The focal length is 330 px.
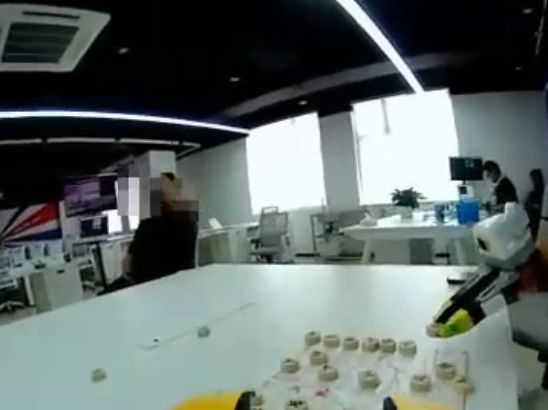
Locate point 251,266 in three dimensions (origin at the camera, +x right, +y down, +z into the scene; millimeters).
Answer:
(-88, 241, 1251)

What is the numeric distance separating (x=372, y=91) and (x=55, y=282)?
4850 millimetres

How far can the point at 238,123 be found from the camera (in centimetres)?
596.1

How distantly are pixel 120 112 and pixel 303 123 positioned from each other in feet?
10.049

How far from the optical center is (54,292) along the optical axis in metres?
2.481

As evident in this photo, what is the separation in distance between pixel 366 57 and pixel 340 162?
1844 mm

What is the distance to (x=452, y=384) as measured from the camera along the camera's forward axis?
0.951ft

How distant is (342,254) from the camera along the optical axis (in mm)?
4614

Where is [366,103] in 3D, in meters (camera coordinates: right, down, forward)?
(1.439, -1.670, 4.887)

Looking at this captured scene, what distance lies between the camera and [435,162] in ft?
14.105

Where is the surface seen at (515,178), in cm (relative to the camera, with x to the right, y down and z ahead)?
(332.7, -50.3, 361.7)

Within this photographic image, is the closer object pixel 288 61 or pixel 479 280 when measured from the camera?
pixel 479 280

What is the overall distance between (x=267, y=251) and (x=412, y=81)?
10.163 feet

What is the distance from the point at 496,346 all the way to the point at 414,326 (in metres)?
0.159

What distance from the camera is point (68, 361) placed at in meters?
0.462

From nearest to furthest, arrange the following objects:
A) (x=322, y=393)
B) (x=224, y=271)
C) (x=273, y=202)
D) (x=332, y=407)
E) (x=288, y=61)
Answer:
1. (x=332, y=407)
2. (x=322, y=393)
3. (x=224, y=271)
4. (x=288, y=61)
5. (x=273, y=202)

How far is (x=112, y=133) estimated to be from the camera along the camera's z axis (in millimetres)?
5186

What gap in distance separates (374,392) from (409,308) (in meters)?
0.304

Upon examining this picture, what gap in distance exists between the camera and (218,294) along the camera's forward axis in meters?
0.874

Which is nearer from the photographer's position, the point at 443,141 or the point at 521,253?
the point at 521,253

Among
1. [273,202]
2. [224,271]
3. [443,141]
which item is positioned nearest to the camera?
[224,271]

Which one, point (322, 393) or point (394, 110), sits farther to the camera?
point (394, 110)

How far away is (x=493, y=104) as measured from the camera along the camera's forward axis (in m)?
3.783
